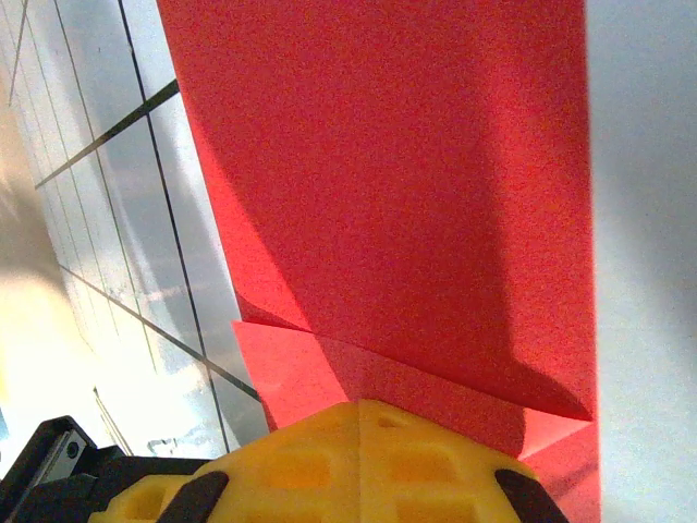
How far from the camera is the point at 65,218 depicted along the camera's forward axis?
1.292ft

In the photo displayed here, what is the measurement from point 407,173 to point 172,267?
5.53 inches

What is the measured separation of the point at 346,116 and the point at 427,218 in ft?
0.07

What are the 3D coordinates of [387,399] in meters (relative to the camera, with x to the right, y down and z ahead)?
(0.008, 0.027, 0.087)

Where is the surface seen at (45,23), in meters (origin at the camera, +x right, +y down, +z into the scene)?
(-0.176, -0.141, 0.247)

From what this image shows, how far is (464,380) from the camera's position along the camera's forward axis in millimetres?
70

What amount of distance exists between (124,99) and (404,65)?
151 millimetres

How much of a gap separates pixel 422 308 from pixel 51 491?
0.13m

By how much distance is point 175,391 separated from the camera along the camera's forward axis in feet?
0.76

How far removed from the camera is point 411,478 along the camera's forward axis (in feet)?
0.23

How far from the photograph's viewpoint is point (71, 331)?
63.5 cm

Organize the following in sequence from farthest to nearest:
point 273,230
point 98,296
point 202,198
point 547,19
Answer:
point 98,296 > point 202,198 > point 273,230 > point 547,19

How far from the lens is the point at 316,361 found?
0.333ft

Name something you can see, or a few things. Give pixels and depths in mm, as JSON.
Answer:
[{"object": "paper", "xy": [403, 196], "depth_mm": 69}]

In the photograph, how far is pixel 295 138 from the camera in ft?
0.28

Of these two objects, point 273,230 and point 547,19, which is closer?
point 547,19

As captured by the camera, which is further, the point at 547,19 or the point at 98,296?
the point at 98,296

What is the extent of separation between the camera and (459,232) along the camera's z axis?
0.206 ft
